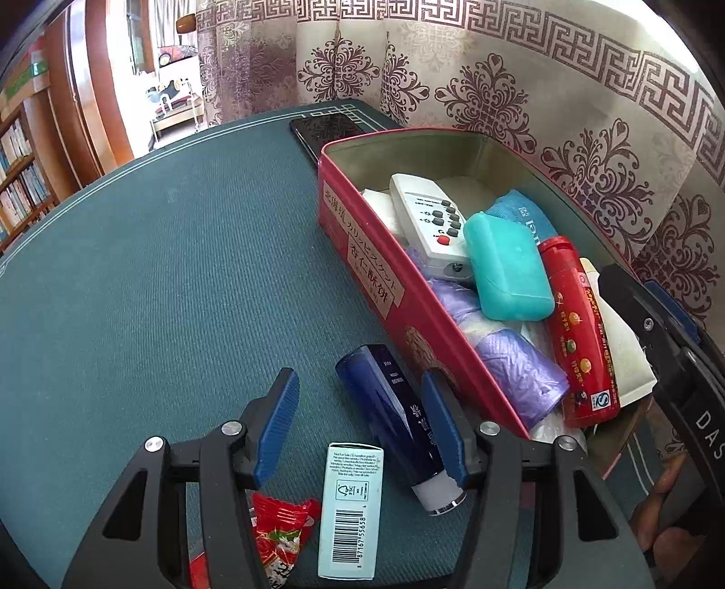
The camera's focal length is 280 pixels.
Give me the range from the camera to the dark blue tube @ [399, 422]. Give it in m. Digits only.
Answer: 0.111
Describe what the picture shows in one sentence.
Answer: Black gripper fingers with blue pads reach over a table where a red box full of assorted items sits near a dark blue tube, a small light-coloured carton and a red packet.
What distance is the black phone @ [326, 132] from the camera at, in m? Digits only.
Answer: 0.273
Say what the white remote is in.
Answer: The red box
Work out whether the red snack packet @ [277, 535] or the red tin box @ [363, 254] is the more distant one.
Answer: red tin box
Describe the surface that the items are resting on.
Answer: They are on a dark teal tabletop with thin pale lines near its edge.
